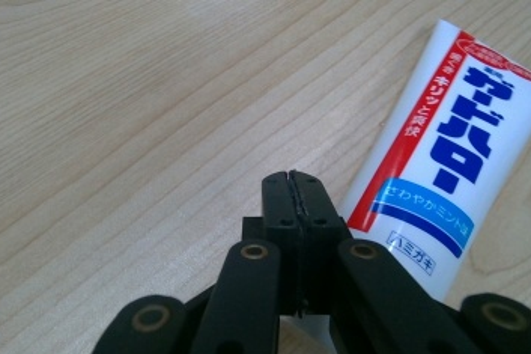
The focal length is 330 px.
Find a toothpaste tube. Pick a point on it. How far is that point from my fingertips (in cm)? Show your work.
Where the fingertips would meet: pixel (283, 186), depth ≈ 11.2 cm
Toothpaste tube: pixel (473, 106), depth ≈ 12.9 cm
Forward = object depth − fingertip depth = 12.9 − 11.2 = 1.7 cm
Right of the fingertips ≈ 7.7 cm
Down from the fingertips ≈ -3.2 cm
Straight-line distance = √(forward² + right² + down²) = √(1.7² + 7.7² + (-3.2)²) = 8.5 cm
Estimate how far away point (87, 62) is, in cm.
15.4
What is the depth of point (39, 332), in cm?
11.7
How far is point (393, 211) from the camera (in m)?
0.12
